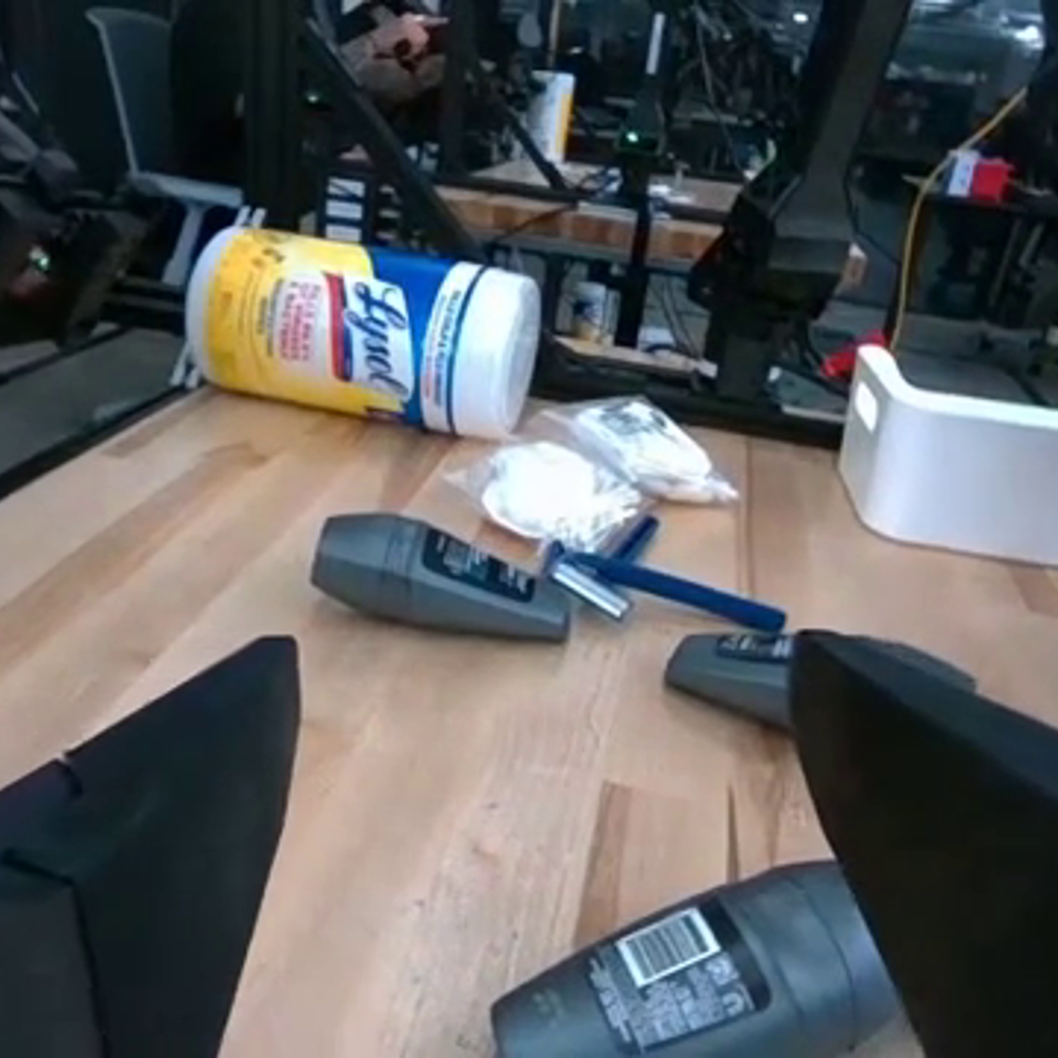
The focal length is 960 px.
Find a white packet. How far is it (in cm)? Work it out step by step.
Position in the image: (618, 427)
Edges: (567, 406), (735, 492)
Apparent size = √((735 − 567)² + (492 − 406)²) = 189 px
Physical size ≈ 11.1 cm
Depth = focal length × physical size ÷ apparent size = 960 × 11.1 ÷ 189 = 56.4 cm
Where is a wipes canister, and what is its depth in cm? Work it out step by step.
Position in the image: (371, 333)
Edges: (190, 294), (533, 363)
Apparent size = √((533 − 190)² + (363 − 294)²) = 350 px
Physical size ≈ 22.1 cm
Depth = focal length × physical size ÷ apparent size = 960 × 22.1 ÷ 350 = 60.6 cm
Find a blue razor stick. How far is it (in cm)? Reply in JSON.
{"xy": [639, 577], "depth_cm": 45.1}
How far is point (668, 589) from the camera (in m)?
0.447
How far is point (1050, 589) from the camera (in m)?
0.511
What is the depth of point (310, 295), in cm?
58.6
